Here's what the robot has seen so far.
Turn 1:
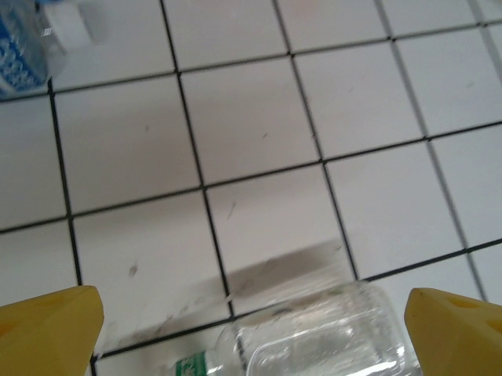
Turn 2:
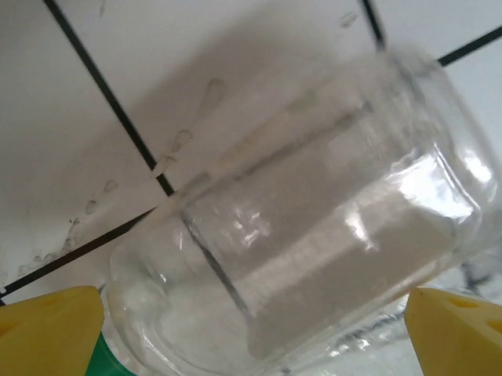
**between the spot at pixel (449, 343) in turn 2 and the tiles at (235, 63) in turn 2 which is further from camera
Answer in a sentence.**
Of the spot at pixel (449, 343) in turn 2 and the tiles at (235, 63) in turn 2, the one with the larger depth is the tiles at (235, 63) in turn 2.

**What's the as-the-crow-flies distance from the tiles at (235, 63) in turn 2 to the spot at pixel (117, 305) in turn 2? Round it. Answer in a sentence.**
The distance separating the tiles at (235, 63) in turn 2 and the spot at pixel (117, 305) in turn 2 is roughly 12 centimeters.

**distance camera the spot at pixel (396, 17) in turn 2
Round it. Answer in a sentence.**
In camera coordinates, the spot at pixel (396, 17) in turn 2 has a depth of 11 centimeters.

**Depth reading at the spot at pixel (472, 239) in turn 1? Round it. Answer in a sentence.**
The spot at pixel (472, 239) in turn 1 appears at a camera distance of 26 centimeters.

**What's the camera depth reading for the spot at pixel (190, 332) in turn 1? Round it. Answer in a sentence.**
In camera coordinates, the spot at pixel (190, 332) in turn 1 has a depth of 22 centimeters.

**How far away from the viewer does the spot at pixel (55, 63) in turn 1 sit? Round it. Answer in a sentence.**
Seen from the camera, the spot at pixel (55, 63) in turn 1 lies at a depth of 25 centimeters.

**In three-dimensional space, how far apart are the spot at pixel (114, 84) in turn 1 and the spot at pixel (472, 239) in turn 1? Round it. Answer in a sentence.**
As the crow flies, the spot at pixel (114, 84) in turn 1 to the spot at pixel (472, 239) in turn 1 is 32 centimeters.

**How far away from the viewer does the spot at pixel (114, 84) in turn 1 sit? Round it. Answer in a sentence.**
The depth at the spot at pixel (114, 84) in turn 1 is 25 centimeters.

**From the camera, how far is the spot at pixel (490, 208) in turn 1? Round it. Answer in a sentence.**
As far as I can tell, the spot at pixel (490, 208) in turn 1 is 26 centimeters from the camera.

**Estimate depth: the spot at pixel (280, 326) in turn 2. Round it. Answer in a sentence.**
The spot at pixel (280, 326) in turn 2 is at a depth of 15 centimeters.

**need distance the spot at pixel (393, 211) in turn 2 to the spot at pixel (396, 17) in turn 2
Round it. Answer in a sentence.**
The spot at pixel (393, 211) in turn 2 and the spot at pixel (396, 17) in turn 2 sit about 8 centimeters from each other.

